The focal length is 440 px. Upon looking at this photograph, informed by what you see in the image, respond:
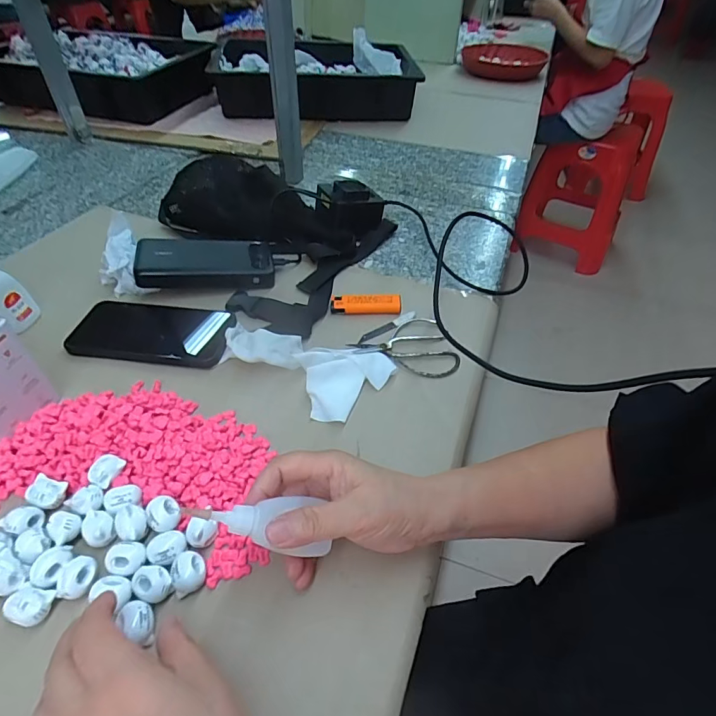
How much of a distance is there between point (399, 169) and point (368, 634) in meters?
0.750

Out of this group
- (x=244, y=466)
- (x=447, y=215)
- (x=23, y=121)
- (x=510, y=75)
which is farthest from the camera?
(x=510, y=75)

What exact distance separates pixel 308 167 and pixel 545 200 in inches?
65.43

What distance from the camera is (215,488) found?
1.134 feet

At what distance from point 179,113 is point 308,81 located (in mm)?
301

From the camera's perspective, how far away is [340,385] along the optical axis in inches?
16.60

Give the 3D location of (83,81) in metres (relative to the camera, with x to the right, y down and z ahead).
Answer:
(-0.527, -0.530, 0.839)

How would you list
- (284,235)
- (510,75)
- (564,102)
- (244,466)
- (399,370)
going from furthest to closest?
(564,102)
(510,75)
(284,235)
(399,370)
(244,466)

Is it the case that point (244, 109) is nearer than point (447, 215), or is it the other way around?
point (447, 215)

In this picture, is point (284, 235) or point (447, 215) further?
point (447, 215)

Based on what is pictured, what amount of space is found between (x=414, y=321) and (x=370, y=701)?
34.1cm

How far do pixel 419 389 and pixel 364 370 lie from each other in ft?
0.193

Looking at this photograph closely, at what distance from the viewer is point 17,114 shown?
3.217 ft

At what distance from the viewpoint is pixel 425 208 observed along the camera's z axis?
698 mm

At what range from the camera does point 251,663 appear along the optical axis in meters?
0.273

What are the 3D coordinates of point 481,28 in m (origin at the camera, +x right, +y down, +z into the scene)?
(0.489, -1.299, 1.724)

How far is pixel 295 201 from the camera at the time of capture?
1.942ft

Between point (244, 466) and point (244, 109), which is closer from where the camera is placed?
point (244, 466)

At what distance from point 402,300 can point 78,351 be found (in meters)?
0.353

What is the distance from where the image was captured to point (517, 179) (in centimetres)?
79.1

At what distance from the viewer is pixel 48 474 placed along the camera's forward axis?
0.352 meters

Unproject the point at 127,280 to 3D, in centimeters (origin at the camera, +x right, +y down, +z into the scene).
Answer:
(-27.4, -9.2, 52.1)

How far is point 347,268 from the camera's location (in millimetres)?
567
